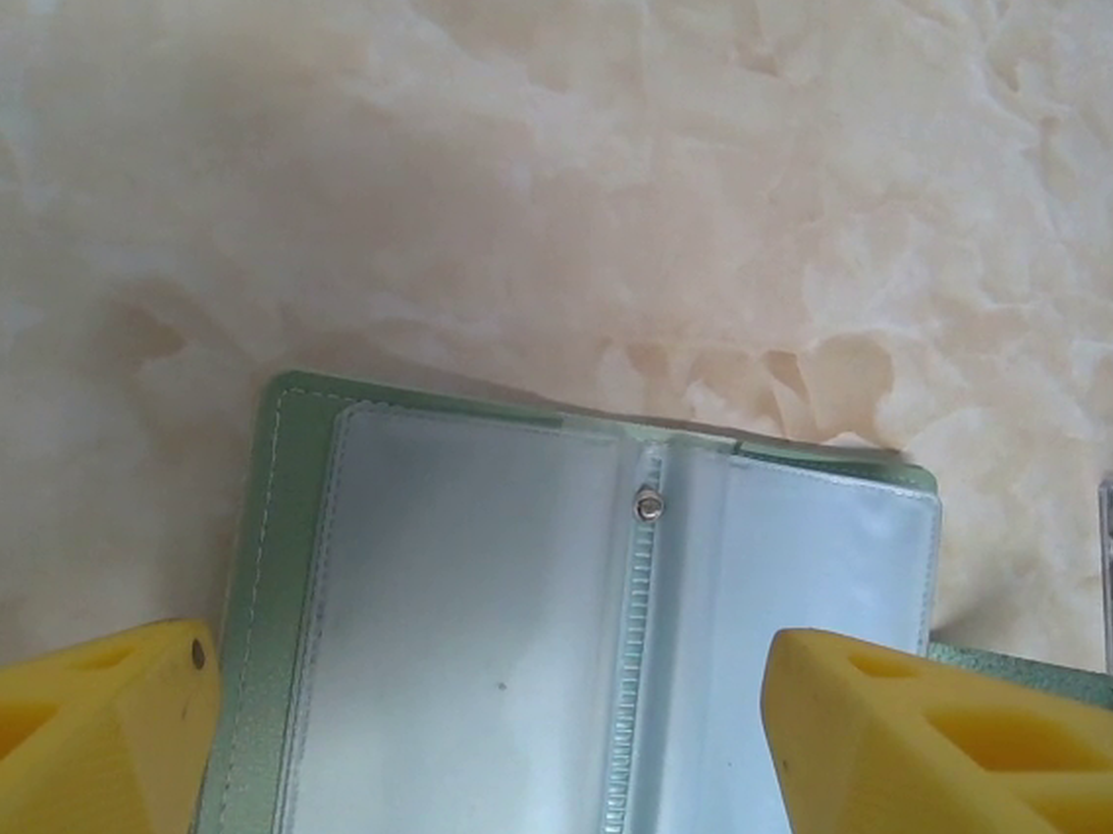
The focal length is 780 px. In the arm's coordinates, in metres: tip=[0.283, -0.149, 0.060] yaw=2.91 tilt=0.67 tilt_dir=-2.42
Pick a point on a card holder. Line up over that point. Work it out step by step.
Card holder: at (462, 632)
Where the gripper would land: (386, 597)
Gap right in the image ≈ 0.014 m
Gap up in the image ≈ -0.008 m
Image right, in the arm's axes = (cos(yaw), sin(yaw)) = (cos(2.91), sin(2.91)) = (-0.973, 0.230)
Image up, in the arm's axes = (-sin(yaw), cos(yaw)) = (-0.230, -0.973)
Move = gap right × image right + gap up × image up = 0.014 × (-0.973, 0.230) + (-0.008) × (-0.230, -0.973) = (-0.012, 0.011) m
Target = tip + move = (0.283, -0.149) + (-0.012, 0.011) = (0.271, -0.138) m
Distance to move = √((-0.012)² + 0.011²) = 0.016 m
Already lined up (within 0.02 m)? 0.016 < 0.02, so yes
